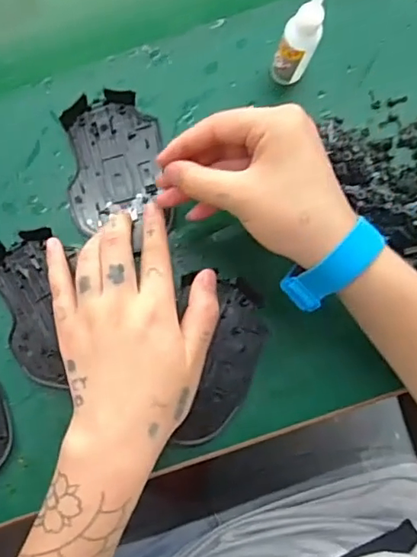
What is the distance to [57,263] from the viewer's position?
1.133ft

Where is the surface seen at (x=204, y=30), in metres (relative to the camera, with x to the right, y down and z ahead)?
(-0.007, -0.184, 0.426)

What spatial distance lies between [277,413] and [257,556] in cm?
11.9

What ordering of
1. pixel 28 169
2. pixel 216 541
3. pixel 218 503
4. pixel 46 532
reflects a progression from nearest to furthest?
pixel 46 532 < pixel 28 169 < pixel 216 541 < pixel 218 503

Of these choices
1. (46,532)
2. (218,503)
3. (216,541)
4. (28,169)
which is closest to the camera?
(46,532)

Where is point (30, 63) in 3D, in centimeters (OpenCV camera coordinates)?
(-13.9, -16.4, 41.4)

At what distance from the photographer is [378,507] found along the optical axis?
47.9cm

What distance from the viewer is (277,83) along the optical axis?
1.396ft

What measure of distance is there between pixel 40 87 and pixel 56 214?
0.10m

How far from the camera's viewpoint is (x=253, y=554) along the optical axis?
0.41m

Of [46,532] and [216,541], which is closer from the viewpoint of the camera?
[46,532]

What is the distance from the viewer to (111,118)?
1.313 feet

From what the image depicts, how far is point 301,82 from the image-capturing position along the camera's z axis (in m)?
0.42

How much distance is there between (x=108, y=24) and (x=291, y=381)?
30.4cm

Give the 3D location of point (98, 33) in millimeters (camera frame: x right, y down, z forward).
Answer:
(-87, -186, 421)

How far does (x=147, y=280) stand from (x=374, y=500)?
0.31m

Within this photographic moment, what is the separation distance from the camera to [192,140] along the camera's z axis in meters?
0.34

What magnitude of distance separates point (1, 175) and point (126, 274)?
0.458ft

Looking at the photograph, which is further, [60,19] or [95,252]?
[60,19]

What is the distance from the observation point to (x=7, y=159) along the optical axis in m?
0.39

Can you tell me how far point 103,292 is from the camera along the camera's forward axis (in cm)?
32.3

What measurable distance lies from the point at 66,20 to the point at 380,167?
261 mm

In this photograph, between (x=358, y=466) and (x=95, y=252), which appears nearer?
(x=95, y=252)
